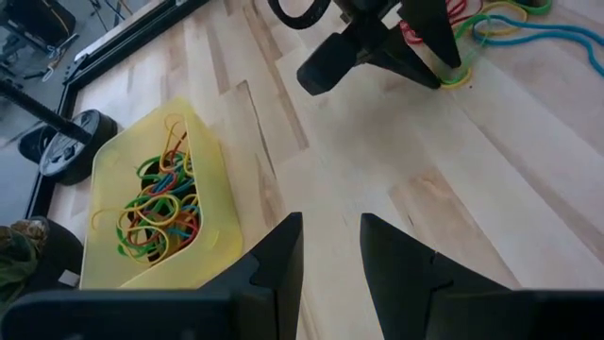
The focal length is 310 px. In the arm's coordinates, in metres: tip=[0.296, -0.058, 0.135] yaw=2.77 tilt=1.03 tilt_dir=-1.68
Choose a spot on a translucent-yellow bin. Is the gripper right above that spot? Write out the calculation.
Translucent-yellow bin: pixel (185, 270)
Spot straight below the gripper: (395, 305)
Error right in the picture ≈ -0.147 m
Error up in the picture ≈ 0.028 m
Picture right, in the arm's axes = (cos(yaw), sin(yaw)) = (cos(2.77), sin(2.77)) = (-0.932, 0.363)
Picture up, in the arm's axes = (-sin(yaw), cos(yaw)) = (-0.363, -0.932)
Move = error right · picture right + error up · picture up = -0.147 · (-0.932, 0.363) + 0.028 · (-0.363, -0.932) = (0.127, -0.079) m
Goal = tip + move = (0.296, -0.058) + (0.127, -0.079) = (0.423, -0.137) m
Length of the move = √(0.127² + (-0.079)²) = 0.150 m
Lined up (within 0.02 m)? 0.150 ≥ 0.02, so no
